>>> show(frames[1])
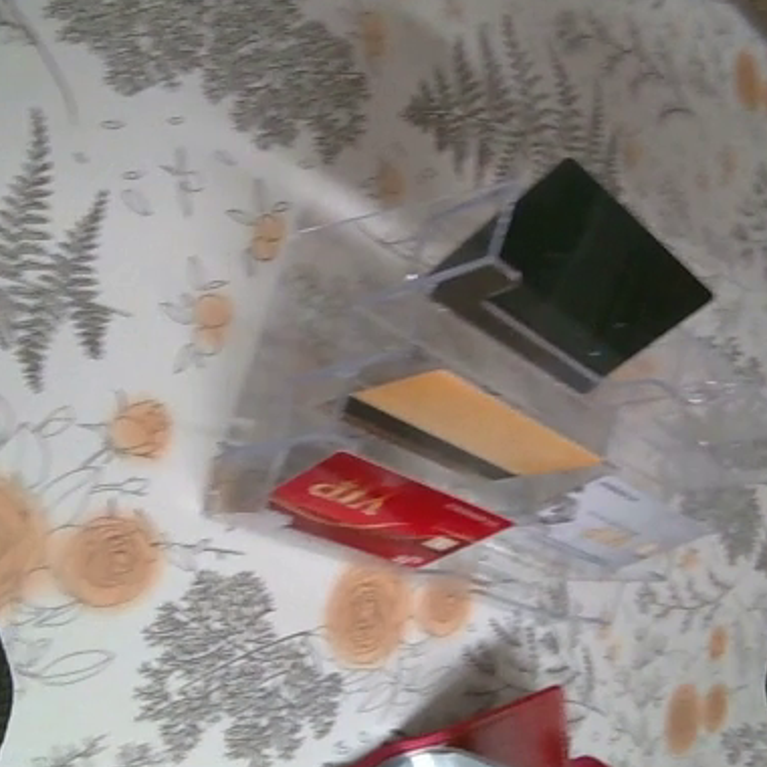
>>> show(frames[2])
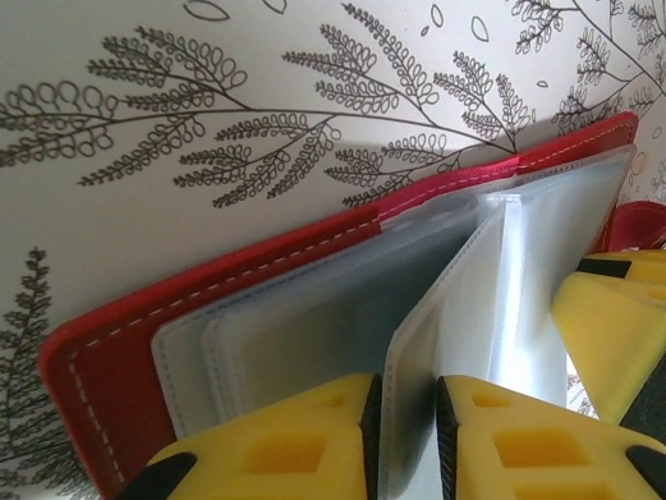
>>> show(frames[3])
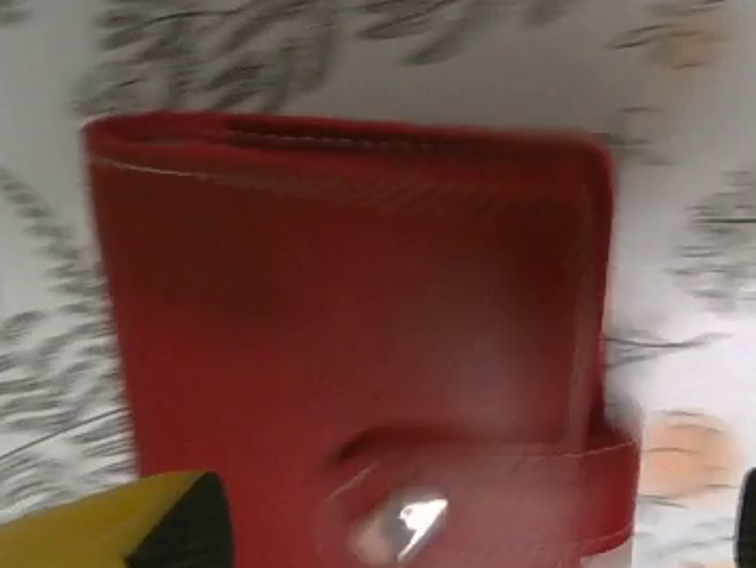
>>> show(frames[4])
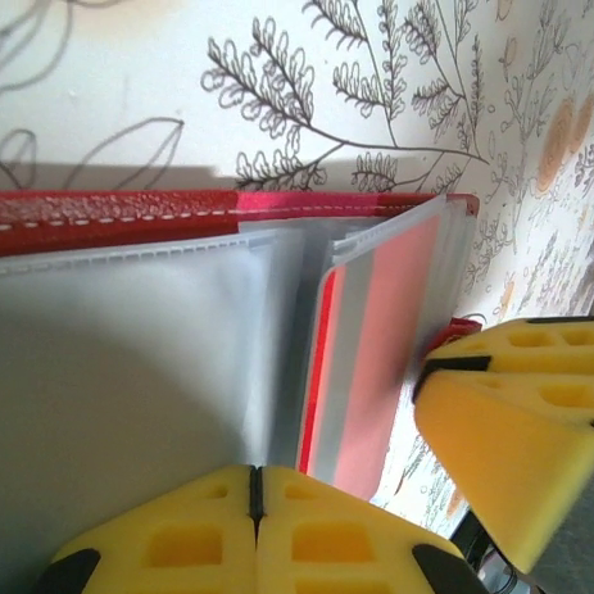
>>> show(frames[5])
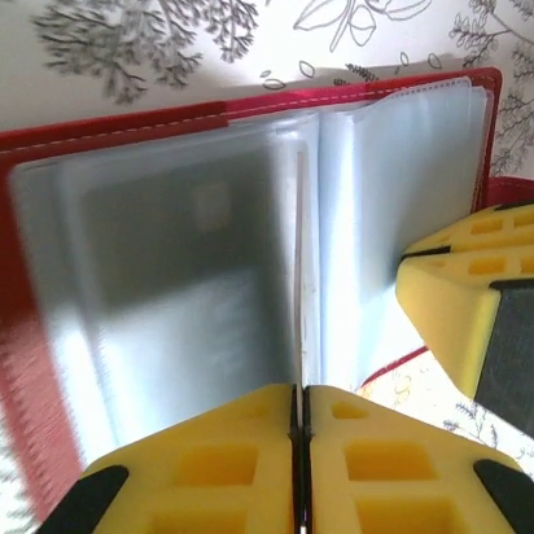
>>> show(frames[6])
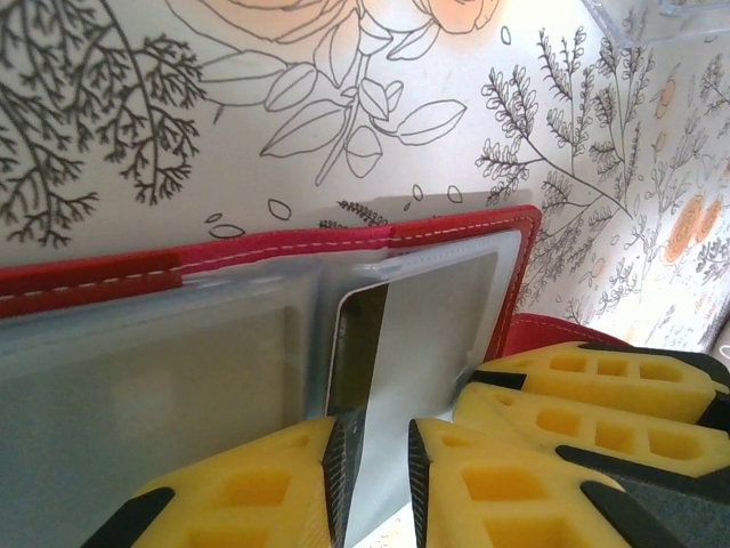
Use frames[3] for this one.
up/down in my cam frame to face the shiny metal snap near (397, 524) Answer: Down
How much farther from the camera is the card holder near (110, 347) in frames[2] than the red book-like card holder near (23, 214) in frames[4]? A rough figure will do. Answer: 21 millimetres
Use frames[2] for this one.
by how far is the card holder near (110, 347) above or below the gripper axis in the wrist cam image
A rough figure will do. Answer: Up: 22 millimetres
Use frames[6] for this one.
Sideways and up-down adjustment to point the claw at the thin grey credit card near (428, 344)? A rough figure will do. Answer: Right: 13 millimetres; up: 10 millimetres
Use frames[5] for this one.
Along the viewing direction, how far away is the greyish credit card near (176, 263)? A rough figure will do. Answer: 117 millimetres
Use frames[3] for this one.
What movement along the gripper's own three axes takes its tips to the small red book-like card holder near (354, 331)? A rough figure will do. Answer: Left: 18 millimetres; up: 5 millimetres; forward: 28 millimetres
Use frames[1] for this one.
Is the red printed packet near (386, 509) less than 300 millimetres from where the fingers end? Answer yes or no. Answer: Yes
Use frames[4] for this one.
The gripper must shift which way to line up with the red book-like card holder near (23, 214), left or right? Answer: Left
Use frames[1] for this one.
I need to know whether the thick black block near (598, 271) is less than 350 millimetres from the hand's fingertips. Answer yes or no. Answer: Yes
